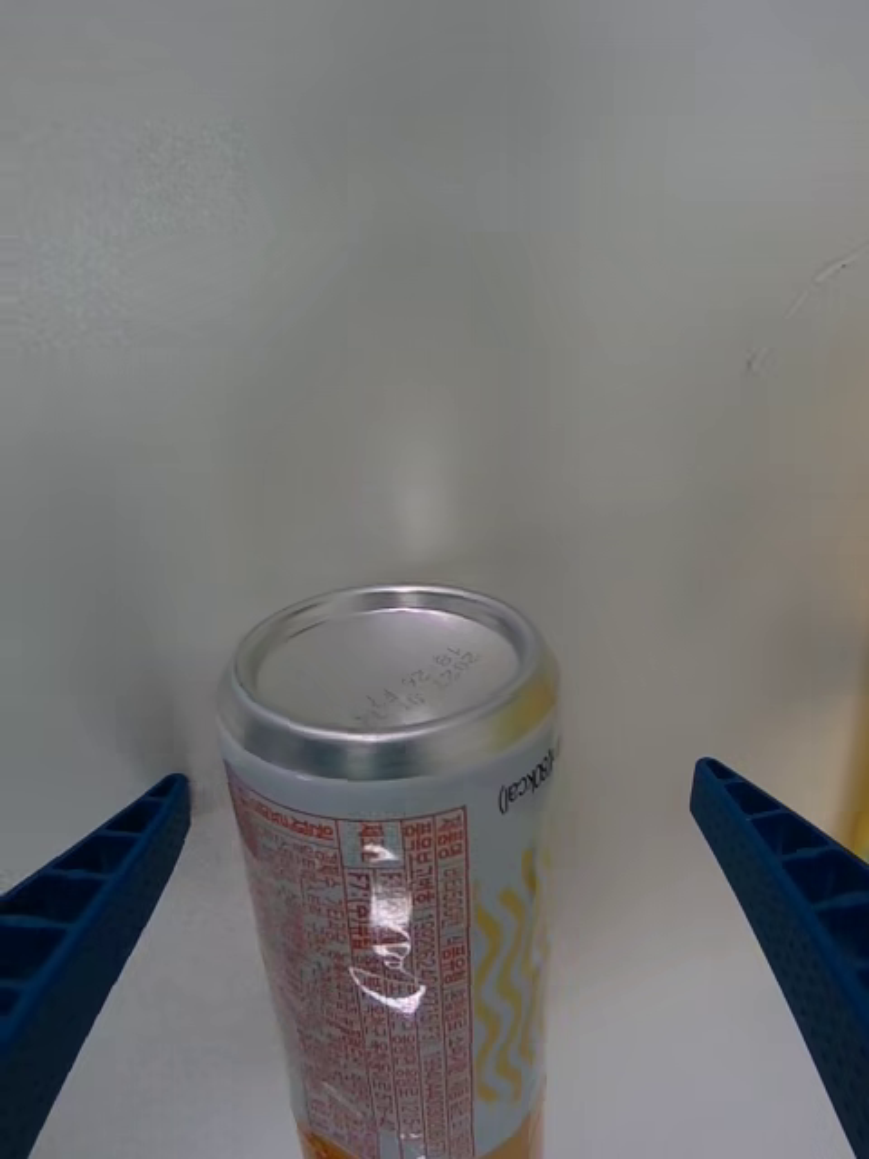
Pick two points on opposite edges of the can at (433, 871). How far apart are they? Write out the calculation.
Real size ≈ 4.5 cm
Edges: (247, 871), (547, 871)
Size in pixels = 547 - 247 = 300 px
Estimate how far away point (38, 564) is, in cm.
11.7
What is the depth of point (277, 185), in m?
0.10
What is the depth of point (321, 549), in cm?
12.7
